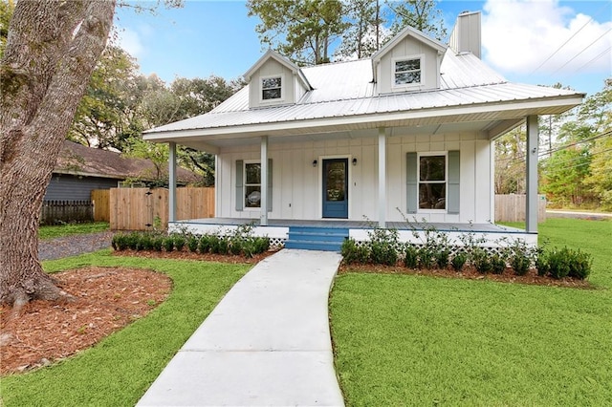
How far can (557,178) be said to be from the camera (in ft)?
95.3

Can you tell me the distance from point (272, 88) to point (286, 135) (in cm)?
283

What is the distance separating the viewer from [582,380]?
2.27 metres

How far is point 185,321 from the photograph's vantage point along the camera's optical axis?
328cm

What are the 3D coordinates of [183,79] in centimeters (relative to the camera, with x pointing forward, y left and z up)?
(2069, 882, 889)

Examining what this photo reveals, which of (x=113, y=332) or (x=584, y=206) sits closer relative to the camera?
(x=113, y=332)

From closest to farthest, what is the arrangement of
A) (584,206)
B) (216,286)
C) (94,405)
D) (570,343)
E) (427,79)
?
(94,405)
(570,343)
(216,286)
(427,79)
(584,206)

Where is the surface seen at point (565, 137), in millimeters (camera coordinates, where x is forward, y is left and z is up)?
(29141, -26244, 6718)

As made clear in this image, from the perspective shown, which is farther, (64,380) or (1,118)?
(1,118)

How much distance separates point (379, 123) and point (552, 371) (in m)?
4.98

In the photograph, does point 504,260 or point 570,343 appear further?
point 504,260

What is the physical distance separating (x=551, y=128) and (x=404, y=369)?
3919 centimetres

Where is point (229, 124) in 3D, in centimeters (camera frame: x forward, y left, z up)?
(727, 194, 199)

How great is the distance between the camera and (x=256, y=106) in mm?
9352

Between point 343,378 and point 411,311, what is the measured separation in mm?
1674

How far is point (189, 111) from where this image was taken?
68.4 ft

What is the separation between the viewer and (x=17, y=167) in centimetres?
356

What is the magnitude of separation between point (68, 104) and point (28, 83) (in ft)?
1.66

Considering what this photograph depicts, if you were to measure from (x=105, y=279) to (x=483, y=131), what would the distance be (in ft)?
30.0

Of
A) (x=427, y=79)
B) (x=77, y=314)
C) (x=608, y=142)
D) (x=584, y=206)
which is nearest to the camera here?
(x=77, y=314)

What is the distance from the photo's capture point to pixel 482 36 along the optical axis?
34.0 feet

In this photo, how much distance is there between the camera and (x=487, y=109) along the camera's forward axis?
5441 millimetres

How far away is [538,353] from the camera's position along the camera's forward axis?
2637 mm
